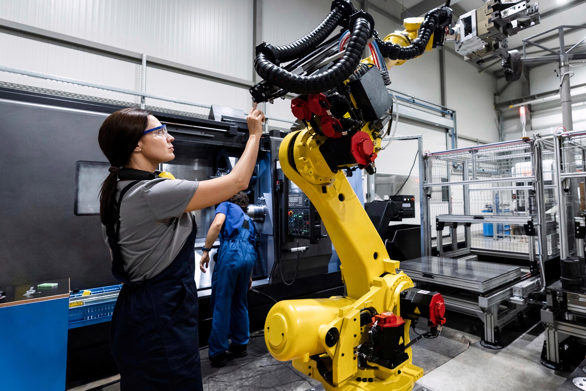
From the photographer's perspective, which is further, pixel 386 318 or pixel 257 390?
pixel 257 390

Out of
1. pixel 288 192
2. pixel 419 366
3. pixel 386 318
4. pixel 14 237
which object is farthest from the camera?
pixel 288 192

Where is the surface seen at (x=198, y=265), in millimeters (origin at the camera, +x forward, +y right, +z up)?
(3527, -1105, -819)

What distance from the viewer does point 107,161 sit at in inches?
107

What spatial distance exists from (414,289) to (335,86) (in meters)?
1.30

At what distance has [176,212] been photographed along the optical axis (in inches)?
41.8

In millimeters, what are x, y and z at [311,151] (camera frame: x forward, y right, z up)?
(1690, 102, 244)

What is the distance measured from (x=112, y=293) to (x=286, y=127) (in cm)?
453

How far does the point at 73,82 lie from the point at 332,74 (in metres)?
3.20

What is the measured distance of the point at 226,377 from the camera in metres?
2.55

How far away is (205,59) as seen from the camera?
17.8ft

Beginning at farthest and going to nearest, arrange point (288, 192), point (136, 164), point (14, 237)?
point (288, 192) > point (14, 237) > point (136, 164)

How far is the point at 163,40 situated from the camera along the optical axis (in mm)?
4992

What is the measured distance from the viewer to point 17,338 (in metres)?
1.68

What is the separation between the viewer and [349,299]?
1.88 m

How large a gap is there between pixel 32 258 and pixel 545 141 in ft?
16.6

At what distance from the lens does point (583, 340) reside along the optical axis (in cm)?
278

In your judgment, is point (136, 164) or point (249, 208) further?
point (249, 208)

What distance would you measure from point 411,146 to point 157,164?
820cm

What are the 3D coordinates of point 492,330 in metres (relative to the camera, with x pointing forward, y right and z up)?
(2.98, 1.97, -1.33)

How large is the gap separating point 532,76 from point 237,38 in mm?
11780

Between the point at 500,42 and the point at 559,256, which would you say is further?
the point at 559,256

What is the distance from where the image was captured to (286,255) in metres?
3.41
